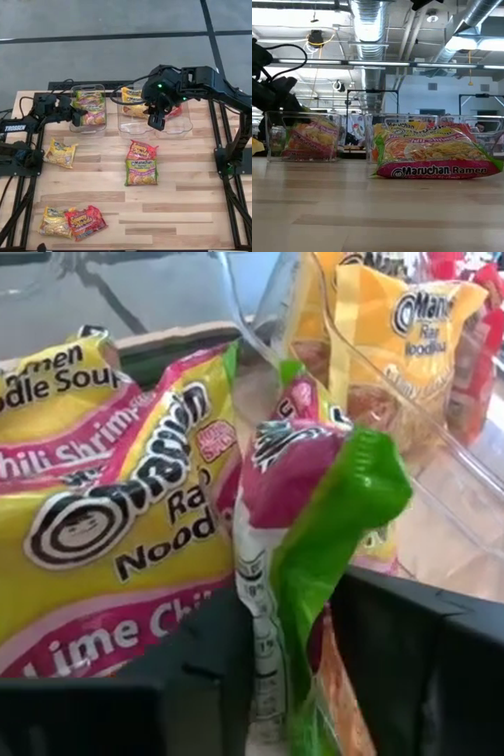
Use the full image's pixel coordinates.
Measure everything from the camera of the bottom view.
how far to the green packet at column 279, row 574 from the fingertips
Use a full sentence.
The gap between the jaw tips and the green packet at column 279, row 574 is about 25 millimetres.
